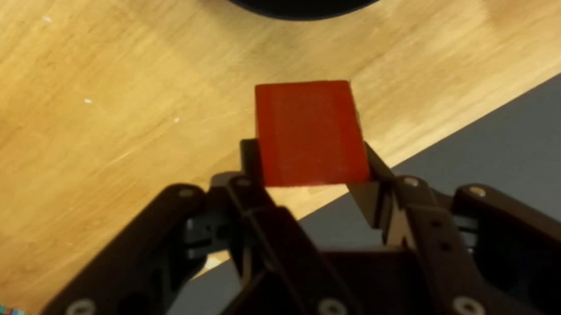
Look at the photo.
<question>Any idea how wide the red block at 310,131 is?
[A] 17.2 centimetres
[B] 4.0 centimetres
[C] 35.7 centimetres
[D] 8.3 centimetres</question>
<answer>[B] 4.0 centimetres</answer>
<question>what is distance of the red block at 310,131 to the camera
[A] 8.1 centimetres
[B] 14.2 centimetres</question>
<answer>[B] 14.2 centimetres</answer>
